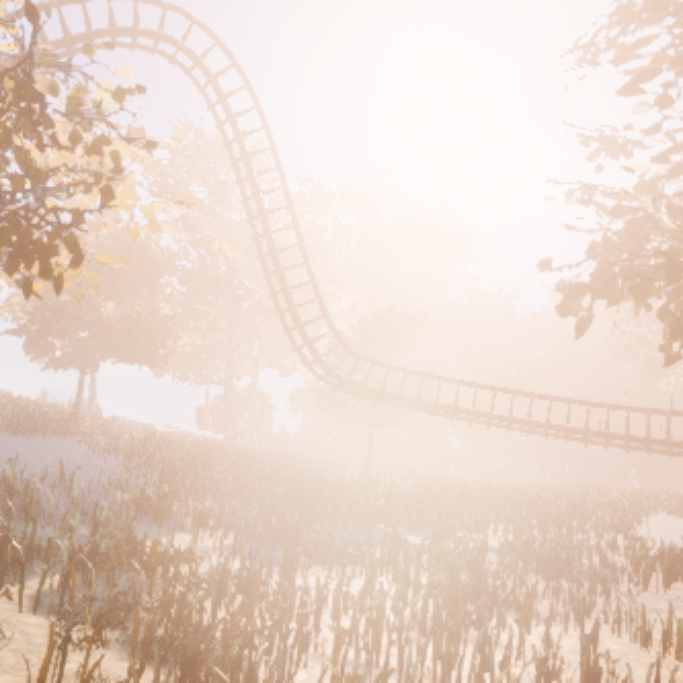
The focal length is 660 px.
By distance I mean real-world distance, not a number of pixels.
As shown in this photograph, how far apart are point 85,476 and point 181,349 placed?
35631 millimetres

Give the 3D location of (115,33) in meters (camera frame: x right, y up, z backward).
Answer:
(-8.97, 12.63, -27.77)

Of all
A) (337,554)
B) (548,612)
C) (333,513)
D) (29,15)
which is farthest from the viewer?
(333,513)

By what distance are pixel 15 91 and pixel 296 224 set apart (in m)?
20.5

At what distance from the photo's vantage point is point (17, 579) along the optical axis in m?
14.8

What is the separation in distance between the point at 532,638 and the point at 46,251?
11439 mm

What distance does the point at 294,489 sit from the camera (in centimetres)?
2770

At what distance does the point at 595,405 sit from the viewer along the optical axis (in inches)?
1162

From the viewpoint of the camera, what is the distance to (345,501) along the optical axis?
32.4 meters

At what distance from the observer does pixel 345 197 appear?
7734 cm

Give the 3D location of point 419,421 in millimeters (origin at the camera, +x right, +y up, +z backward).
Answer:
(8886, -8511, -70820)

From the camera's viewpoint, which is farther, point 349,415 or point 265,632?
point 349,415

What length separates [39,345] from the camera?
42.8 m

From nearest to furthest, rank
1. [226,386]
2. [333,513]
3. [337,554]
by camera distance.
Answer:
[337,554] < [333,513] < [226,386]

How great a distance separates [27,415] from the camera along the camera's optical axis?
137 ft

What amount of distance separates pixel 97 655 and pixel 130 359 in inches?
1367

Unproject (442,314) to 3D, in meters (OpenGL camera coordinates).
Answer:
(12.09, 3.23, -75.12)

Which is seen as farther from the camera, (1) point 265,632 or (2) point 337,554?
(2) point 337,554

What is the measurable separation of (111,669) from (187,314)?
4542 cm

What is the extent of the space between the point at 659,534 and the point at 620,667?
851 inches

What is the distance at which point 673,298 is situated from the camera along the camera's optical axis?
13381 mm

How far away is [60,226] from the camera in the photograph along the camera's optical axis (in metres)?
10.5

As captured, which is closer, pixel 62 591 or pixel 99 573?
pixel 62 591
